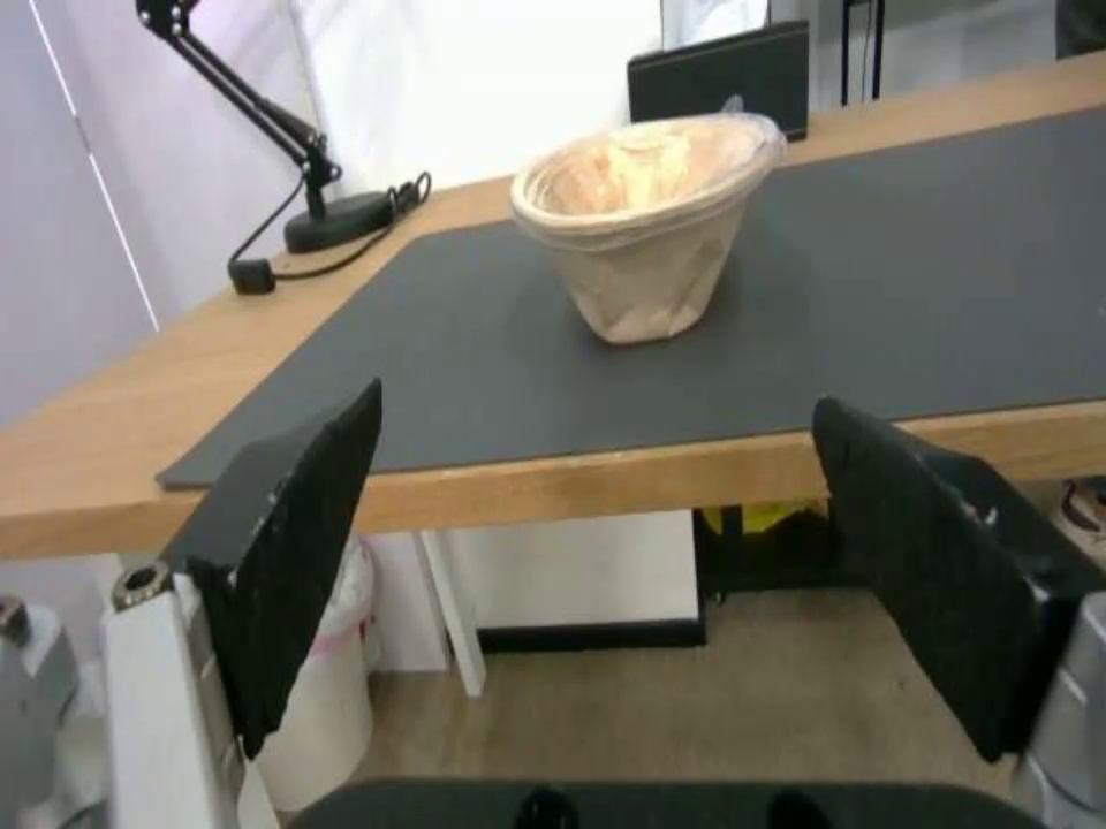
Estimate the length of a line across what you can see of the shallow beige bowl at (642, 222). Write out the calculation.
Actual size: about 13.1 cm
Edges: (565, 276), (777, 128)
Apparent size = sqrt((777 - 565)^2 + (276 - 128)^2) = 259 px
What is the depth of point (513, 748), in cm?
104.7
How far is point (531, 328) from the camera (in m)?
0.361
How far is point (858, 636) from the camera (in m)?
1.079
